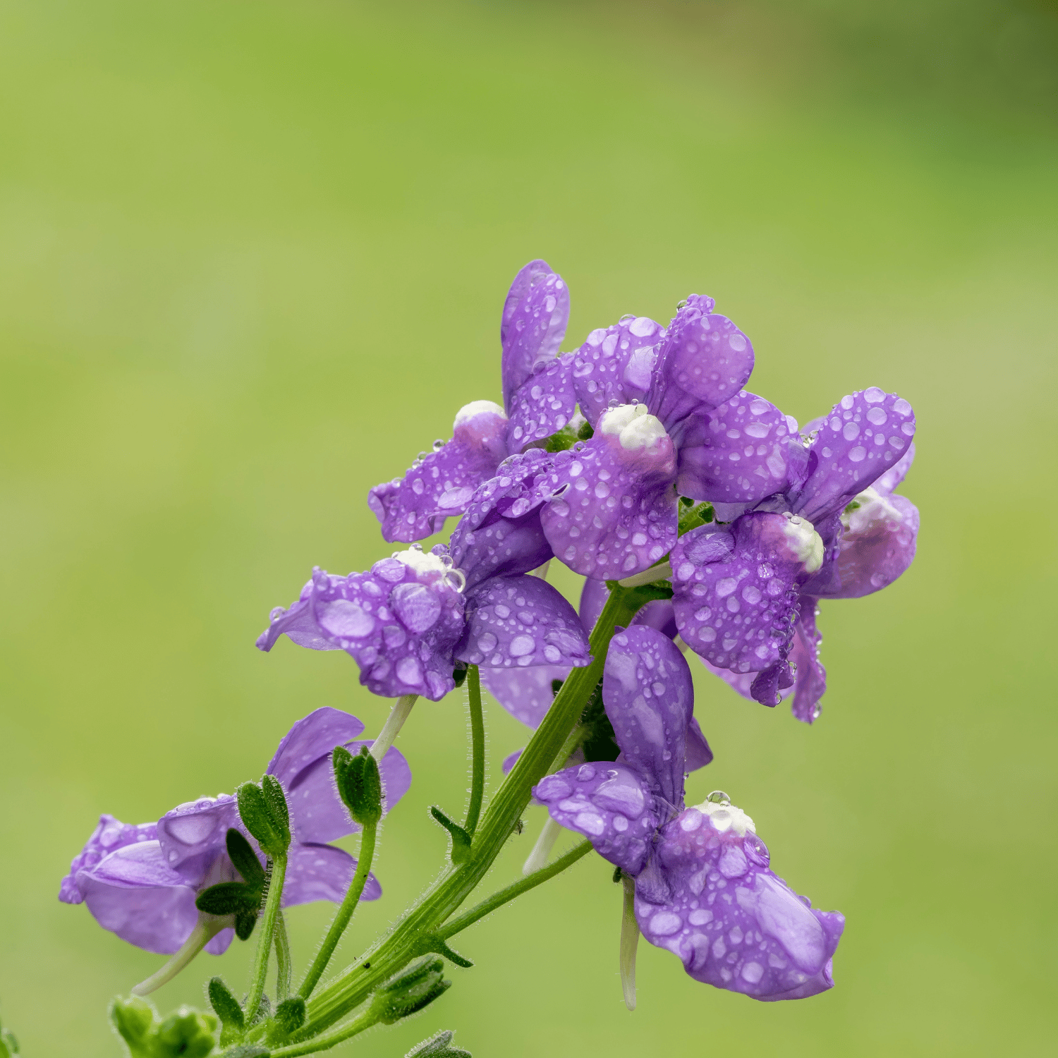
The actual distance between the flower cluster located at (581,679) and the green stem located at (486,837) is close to 0.010 m.
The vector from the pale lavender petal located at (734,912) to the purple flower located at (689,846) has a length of 0.004 m.
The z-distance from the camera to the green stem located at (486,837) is 0.099 m.
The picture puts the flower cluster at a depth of 0.100 m.
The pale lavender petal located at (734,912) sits 0.094 m from the camera.
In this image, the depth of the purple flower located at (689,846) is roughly 0.096 m.
